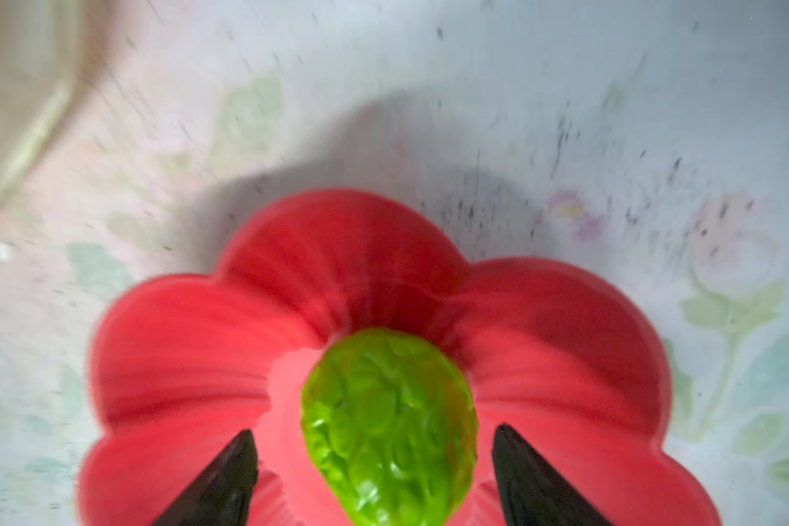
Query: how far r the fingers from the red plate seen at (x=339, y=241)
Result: 6.3 centimeters
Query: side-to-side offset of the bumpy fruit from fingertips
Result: right: 0.7 centimeters
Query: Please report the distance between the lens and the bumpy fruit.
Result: 9.7 centimeters
